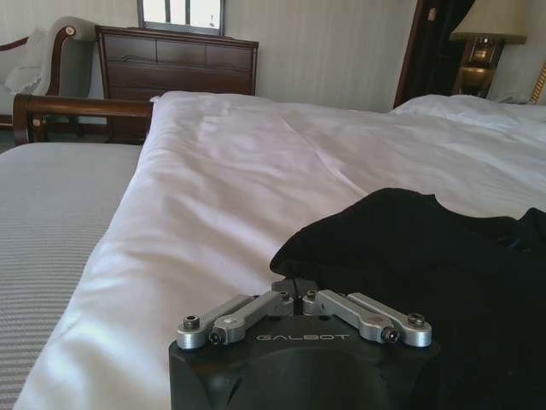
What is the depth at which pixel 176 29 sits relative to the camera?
9.215ft

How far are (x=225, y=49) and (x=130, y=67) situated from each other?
71.2cm

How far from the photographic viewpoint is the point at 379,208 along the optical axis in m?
0.30

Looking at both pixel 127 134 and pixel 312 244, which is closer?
pixel 312 244

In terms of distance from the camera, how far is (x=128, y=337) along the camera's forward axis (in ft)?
0.68

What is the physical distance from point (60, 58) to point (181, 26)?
3.475ft

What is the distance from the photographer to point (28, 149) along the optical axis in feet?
3.44

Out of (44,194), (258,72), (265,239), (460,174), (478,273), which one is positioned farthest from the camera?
(258,72)

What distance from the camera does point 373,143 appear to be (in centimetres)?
76.7

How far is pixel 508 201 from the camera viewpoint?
505 millimetres

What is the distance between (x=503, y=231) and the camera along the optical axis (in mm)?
376

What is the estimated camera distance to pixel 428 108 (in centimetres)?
145.9

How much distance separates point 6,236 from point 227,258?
53.9cm

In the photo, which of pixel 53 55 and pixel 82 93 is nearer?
pixel 53 55

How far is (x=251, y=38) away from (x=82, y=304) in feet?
10.42

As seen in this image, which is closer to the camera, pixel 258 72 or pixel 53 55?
pixel 53 55

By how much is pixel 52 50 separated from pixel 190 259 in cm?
247.9

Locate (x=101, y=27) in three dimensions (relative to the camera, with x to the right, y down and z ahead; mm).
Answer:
(-1213, -1271, 2331)

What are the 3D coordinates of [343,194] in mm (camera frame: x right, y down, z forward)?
(90, -20, 443)

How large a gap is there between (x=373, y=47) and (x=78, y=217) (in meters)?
3.31

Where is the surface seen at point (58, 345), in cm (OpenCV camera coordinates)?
(-14.5, 9.1, 22.3)

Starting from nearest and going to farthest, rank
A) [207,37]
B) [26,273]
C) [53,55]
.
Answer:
[26,273] → [53,55] → [207,37]

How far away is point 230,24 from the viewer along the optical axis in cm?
291.2
